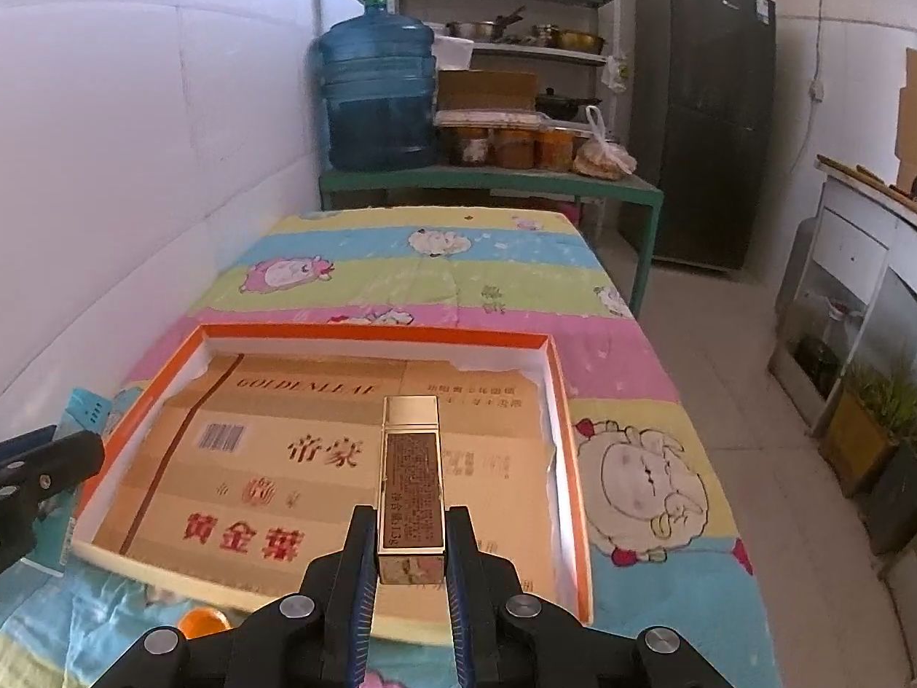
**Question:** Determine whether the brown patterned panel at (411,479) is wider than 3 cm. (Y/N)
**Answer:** N

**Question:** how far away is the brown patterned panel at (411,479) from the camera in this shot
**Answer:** approximately 12.4 cm

